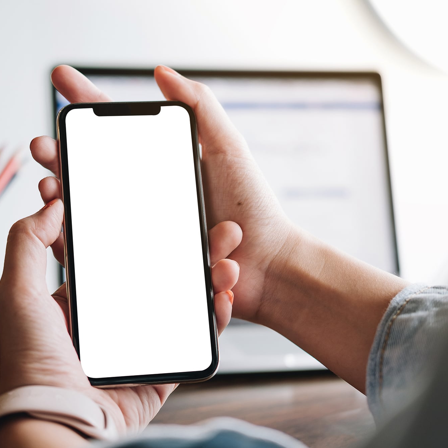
(1) Need the smartphone's length.
Solution: 16.7 cm
(2) How far back from the lens is the smartphone?
Solution: 34.5 cm
(3) Check whether the smartphone measures more than 10 cm from side to side.
Solution: No
(4) For a 20 cm opening, is the laptop narrow enough?
Solution: No
